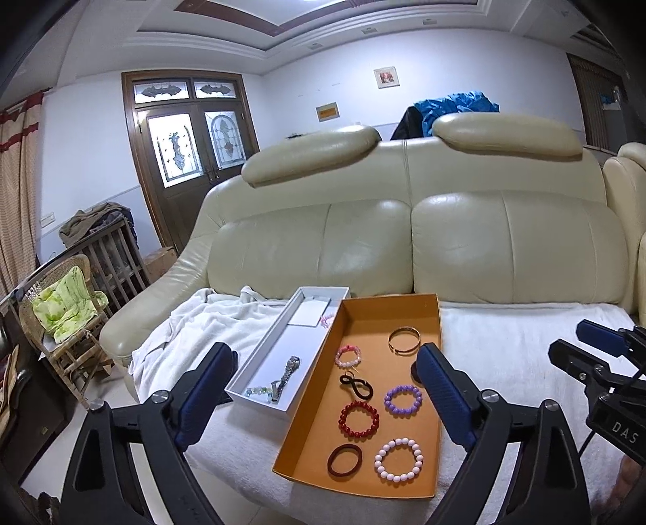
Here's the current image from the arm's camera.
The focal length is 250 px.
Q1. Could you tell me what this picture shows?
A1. Black gripper arms reach toward an orange tray of bracelets and bands and a white box holding a watch, set on a white cloth over a cream leather sofa in a living room.

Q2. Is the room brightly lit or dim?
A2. The room is brightly lit.

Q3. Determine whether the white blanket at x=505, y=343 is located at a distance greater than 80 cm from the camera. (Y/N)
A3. N

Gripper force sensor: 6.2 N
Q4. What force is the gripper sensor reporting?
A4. The gripper force sensor reports 6.2 N.

